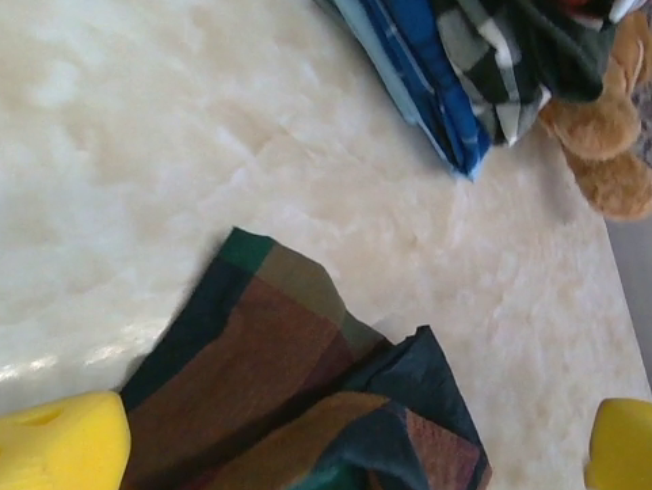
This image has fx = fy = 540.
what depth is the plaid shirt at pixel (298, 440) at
205 millimetres.
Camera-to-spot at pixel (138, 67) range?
270 millimetres.
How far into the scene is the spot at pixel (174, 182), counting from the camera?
273 millimetres.
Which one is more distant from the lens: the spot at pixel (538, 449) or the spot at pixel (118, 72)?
The spot at pixel (538, 449).
